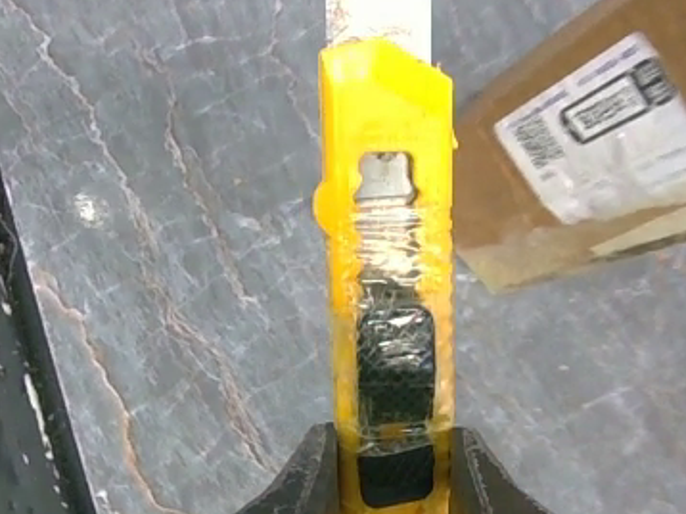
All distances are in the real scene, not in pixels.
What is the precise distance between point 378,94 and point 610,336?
0.930 feet

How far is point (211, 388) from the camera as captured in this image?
30.0cm

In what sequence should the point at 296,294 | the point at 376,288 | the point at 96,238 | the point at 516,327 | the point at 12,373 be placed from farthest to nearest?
1. the point at 516,327
2. the point at 296,294
3. the point at 96,238
4. the point at 12,373
5. the point at 376,288

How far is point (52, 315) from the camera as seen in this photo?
28.6 cm

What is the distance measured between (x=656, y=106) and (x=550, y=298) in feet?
0.55

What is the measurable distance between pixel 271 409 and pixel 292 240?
71 mm

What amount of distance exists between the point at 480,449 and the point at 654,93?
128mm

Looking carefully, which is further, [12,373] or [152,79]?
[152,79]

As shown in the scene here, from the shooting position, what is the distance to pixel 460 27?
14.62 inches

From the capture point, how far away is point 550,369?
353 millimetres

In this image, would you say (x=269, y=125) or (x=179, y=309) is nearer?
(x=179, y=309)

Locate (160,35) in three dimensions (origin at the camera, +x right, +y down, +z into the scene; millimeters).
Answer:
(-73, -89, 321)

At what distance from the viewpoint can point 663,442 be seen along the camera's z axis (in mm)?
368

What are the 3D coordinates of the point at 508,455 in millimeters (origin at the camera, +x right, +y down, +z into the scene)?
(77, 92, 337)

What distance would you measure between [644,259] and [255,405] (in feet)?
0.72

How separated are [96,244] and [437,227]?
198 millimetres

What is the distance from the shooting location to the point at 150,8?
12.65 inches

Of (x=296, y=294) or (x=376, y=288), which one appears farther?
(x=296, y=294)

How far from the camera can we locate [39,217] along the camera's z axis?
0.29 metres

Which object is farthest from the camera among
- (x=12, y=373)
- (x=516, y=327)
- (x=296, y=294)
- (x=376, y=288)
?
(x=516, y=327)

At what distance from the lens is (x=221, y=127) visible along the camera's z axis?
1.055ft

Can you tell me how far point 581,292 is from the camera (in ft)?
1.21

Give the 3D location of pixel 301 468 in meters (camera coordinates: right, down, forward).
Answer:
(-0.006, 0.033, 0.116)
